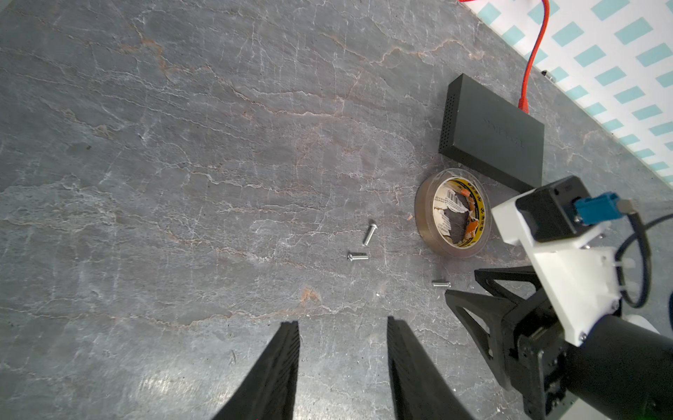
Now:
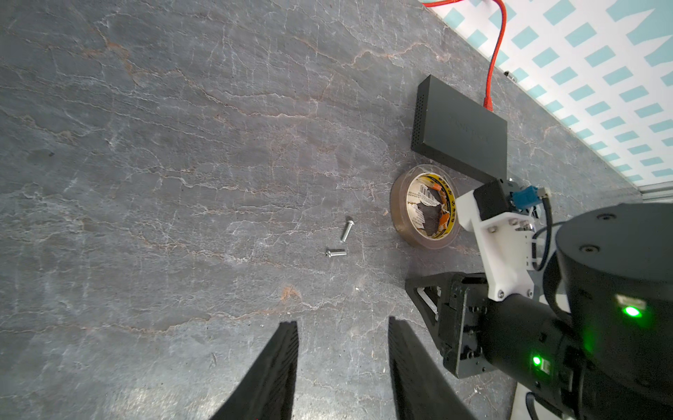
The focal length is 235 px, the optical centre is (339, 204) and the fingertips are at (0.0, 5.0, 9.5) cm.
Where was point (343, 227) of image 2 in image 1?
[365, 230]
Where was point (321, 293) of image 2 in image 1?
[341, 297]
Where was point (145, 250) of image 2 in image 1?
[172, 244]
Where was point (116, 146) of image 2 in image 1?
[148, 140]
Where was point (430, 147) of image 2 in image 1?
[460, 150]
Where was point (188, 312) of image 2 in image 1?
[210, 308]
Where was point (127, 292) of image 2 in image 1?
[154, 285]
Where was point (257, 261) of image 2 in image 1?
[278, 261]
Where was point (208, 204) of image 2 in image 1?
[233, 201]
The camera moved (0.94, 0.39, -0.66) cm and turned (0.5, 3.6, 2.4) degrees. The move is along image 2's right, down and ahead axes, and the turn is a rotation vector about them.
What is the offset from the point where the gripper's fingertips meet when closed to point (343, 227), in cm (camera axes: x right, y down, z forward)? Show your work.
In image 1: (365, 230)
Lens distortion: small
Without the rotation = (365, 230) rotated by (-0.5, -3.6, -2.4) degrees = (351, 231)
Disparity in x = 351 - 343 = 8 px, too small to triangulate
Estimated depth ≈ 26.2 cm
Right of the camera ≈ 0.4 cm
Down from the camera ≈ 2.4 cm
Offset = (right, down, depth) - fingertips = (0.4, 2.4, 26.2) - (0.0, 5.0, 9.5) = (0.4, -2.6, 16.7) cm
Between the fingers? no
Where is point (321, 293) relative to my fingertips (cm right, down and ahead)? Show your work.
In image 1: (341, 297)
Lens distortion: small
Without the rotation = (341, 297) rotated by (-0.5, -3.6, -2.4) degrees = (330, 300)
Disparity in x = 330 - 321 = 9 px, too small to triangulate
Estimated depth ≈ 24.0 cm
Right of the camera ≈ -1.8 cm
Down from the camera ≈ 8.5 cm
Offset = (right, down, depth) - fingertips = (-1.8, 8.5, 24.0) - (0.0, 5.0, 9.5) = (-1.8, 3.5, 14.5) cm
Between the fingers? no
